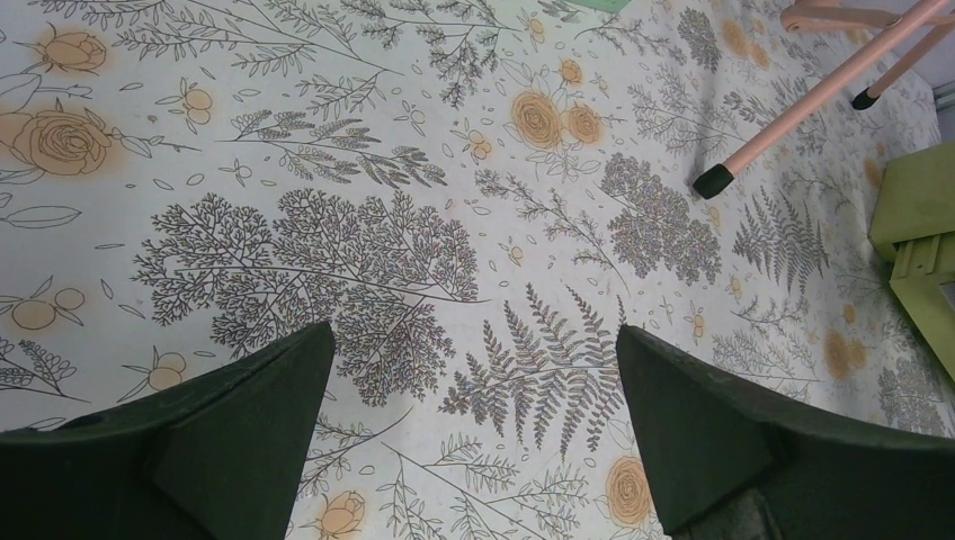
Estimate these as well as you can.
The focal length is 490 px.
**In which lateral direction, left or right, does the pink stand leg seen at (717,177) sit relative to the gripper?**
Right.

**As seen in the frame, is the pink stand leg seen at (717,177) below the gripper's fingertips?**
No.

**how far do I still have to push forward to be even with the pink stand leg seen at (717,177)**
212 mm.

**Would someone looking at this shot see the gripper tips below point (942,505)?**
No.

